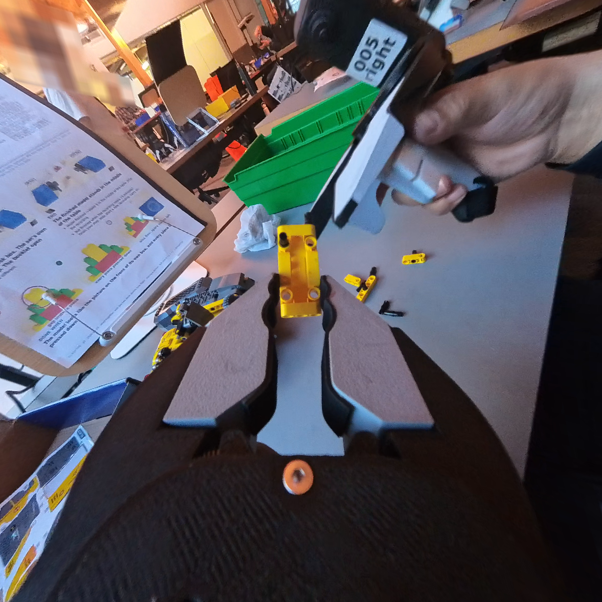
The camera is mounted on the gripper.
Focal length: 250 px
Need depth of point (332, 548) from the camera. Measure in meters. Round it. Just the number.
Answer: 0.04
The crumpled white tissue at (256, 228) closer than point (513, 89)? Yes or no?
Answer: No.
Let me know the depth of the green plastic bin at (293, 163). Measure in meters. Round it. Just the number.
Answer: 0.42
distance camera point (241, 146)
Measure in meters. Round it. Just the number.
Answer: 2.99
